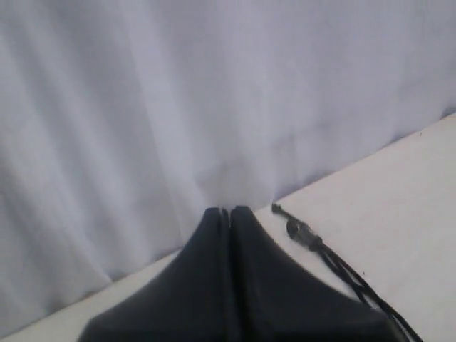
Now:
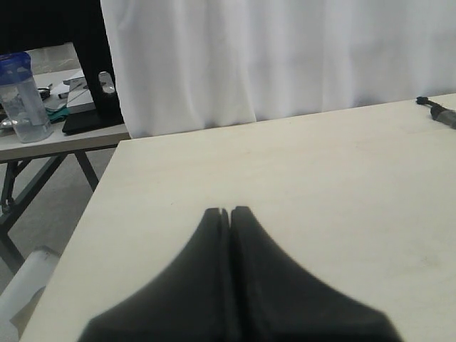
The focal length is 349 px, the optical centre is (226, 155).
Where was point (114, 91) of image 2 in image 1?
out of view
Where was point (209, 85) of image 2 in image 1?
[38, 269]
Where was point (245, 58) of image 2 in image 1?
[77, 227]
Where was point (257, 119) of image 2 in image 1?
[113, 276]
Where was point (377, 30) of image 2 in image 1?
[217, 157]
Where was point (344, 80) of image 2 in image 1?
[198, 210]
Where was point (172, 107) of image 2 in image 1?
out of view
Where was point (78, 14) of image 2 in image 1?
out of view
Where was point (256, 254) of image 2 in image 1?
on the gripper
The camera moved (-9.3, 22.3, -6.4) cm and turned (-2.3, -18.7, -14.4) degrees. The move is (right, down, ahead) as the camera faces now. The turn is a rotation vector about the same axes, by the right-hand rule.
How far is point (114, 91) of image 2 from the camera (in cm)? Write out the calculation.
Same point in image 1: out of view, so can't triangulate
Depth ≈ 80.2 cm
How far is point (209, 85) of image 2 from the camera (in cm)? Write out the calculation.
Same point in image 1: (38, 269)
Lens distortion: small
With the camera's turn undone = (38, 269) rotated by (2.3, 18.7, 14.4) degrees = (150, 211)
Shift in y = 211 − 85 = 126 px
Pixels from centre = 211 − 155 = 56 px
Depth = (focal length × move down − pixels from centre × move ahead) / shift = (349 × 22.3 − 56 × (-6.4)) / 126 = (7782.7 − (-358.4)) / 126 = 8141.1 / 126 = 64.6 cm
